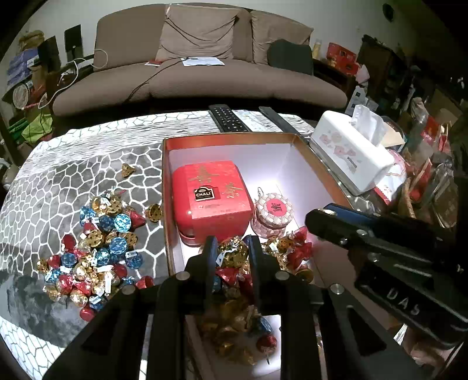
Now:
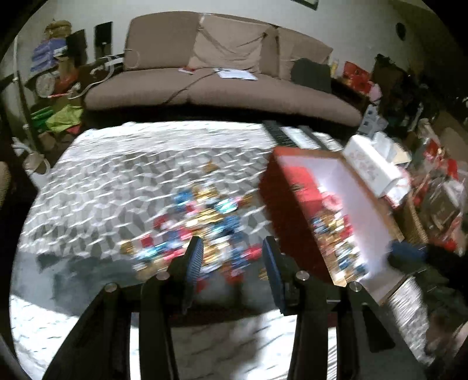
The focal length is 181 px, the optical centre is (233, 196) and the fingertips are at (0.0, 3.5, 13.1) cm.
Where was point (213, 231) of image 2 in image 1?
[99, 256]
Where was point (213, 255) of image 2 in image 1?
[99, 285]
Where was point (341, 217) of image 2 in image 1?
[294, 230]
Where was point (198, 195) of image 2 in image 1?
[99, 209]
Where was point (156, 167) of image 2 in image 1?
[81, 176]
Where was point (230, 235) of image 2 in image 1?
[123, 261]
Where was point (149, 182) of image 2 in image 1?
[71, 195]
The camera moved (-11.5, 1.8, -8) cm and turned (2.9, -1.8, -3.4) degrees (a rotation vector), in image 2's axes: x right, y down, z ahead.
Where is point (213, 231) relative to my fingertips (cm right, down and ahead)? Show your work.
Same point in image 1: (99, 256)
Lens distortion: too large to triangulate
Depth by eye ≈ 22.6 cm
Right of the camera = (x - centre x) * depth / focal length = (213 - 233) * 22.6 / 181 = -2.5 cm
Down from the camera = (y - centre y) * depth / focal length = (231 - 196) * 22.6 / 181 = 4.4 cm
Offset = (right, down, depth) - fingertips = (-2.5, 4.4, 22.6) - (0.0, 3.5, 13.1) = (-2.5, 0.9, 9.5) cm
Would the fingertips close on that exact spot? no
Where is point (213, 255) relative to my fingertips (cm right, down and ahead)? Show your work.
Same point in image 1: (99, 285)
Lens distortion: too large to triangulate
Depth by eye ≈ 21.3 cm
Right of the camera ≈ -2.4 cm
Down from the camera ≈ 7.3 cm
Offset = (right, down, depth) - fingertips = (-2.4, 7.3, 21.3) - (0.0, 3.5, 13.1) = (-2.4, 3.8, 8.2) cm
Would the fingertips close on that exact spot? no
